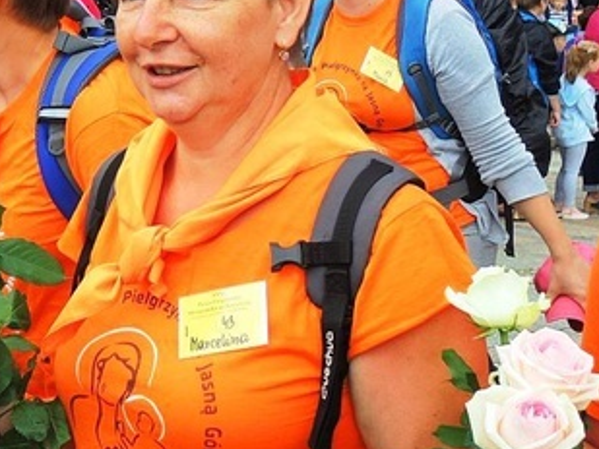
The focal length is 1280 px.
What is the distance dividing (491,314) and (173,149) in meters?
0.87

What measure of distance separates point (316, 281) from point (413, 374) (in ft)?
0.64

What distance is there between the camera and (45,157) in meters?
2.69

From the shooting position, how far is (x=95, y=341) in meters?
2.05

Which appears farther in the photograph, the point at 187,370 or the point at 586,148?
the point at 586,148

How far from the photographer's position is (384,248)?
6.07 feet

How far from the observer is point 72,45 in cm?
283

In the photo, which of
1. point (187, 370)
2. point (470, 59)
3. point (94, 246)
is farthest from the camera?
point (470, 59)

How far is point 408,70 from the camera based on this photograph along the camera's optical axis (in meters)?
4.09

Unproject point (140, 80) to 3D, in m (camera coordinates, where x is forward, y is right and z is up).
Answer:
(2.10, -0.26, 0.24)

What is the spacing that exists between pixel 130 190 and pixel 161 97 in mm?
186

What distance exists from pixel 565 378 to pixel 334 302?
43 centimetres

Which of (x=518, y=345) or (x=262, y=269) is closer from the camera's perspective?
(x=518, y=345)

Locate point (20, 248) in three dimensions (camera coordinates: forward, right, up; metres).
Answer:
(2.07, -0.45, -0.04)

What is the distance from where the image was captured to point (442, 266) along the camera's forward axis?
188 centimetres

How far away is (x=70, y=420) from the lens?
2.18 metres

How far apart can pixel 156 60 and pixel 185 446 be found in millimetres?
611

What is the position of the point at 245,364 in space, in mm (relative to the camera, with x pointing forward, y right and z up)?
(1862, -79, -205)

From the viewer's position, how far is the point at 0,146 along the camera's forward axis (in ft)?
9.19

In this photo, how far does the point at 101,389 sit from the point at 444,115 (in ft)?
7.60

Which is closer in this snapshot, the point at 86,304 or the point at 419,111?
the point at 86,304

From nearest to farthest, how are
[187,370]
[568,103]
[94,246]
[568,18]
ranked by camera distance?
[187,370], [94,246], [568,103], [568,18]

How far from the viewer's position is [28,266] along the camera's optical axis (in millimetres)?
2048
